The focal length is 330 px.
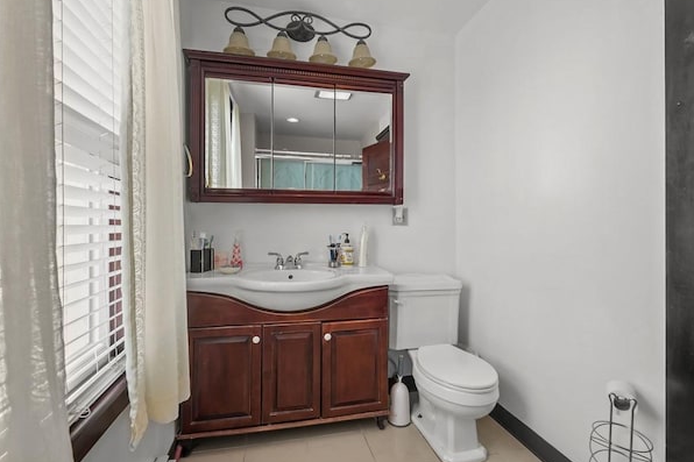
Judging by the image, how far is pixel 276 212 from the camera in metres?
2.08

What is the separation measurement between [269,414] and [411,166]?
170 centimetres

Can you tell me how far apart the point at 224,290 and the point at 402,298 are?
988 mm

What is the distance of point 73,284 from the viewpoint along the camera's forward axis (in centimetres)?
82

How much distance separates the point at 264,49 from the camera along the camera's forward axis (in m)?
2.07

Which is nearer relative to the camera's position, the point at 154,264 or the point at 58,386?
the point at 58,386

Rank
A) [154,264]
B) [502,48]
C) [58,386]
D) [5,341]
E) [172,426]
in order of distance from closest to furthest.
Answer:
[5,341] → [58,386] → [154,264] → [172,426] → [502,48]

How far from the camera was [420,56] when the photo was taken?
2.29 m

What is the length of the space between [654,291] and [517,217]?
70 centimetres

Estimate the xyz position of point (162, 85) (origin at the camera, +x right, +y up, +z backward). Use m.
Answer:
(-0.60, 0.47, -1.06)

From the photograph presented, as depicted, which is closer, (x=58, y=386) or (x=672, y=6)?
(x=58, y=386)

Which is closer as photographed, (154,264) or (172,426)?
(154,264)

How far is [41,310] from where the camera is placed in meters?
0.47

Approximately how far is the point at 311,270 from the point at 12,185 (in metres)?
1.54

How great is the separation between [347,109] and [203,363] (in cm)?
163

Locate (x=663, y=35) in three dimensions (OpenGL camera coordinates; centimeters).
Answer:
(104, 65, -111)

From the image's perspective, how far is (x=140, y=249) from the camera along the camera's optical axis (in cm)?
95

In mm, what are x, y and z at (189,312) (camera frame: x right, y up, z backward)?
(-758, -391, -1578)

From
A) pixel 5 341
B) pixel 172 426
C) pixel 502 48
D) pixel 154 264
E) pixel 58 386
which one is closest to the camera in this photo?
pixel 5 341

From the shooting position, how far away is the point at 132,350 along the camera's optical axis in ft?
3.05

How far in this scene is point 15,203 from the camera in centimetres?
44

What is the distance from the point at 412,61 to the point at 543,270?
1.59m

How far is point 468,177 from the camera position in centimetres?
219
